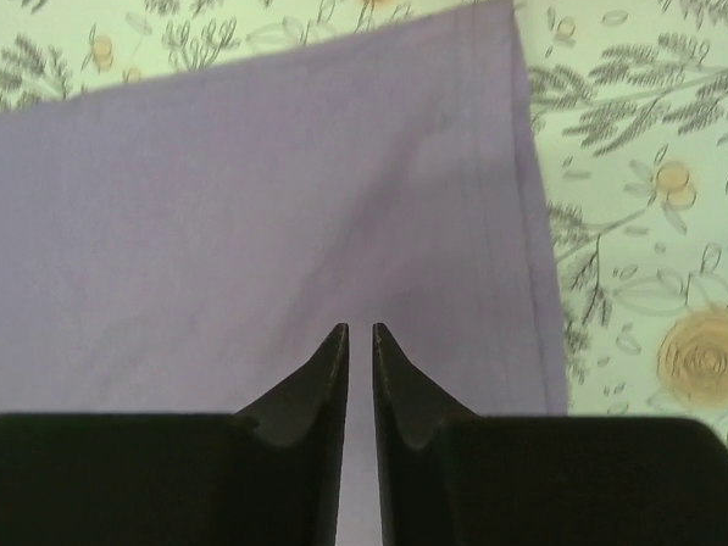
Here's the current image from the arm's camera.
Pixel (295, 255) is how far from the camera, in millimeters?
Around 209 millimeters.

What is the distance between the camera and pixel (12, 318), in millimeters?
The camera is 246 millimeters from pixel (12, 318).

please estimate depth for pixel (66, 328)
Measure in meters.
0.240 meters from the camera.

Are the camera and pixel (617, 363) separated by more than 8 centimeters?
Yes

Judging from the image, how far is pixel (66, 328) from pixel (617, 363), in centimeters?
Close to 25.6 centimeters.

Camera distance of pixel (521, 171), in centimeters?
It's roughly 18.5 centimeters from the lens.

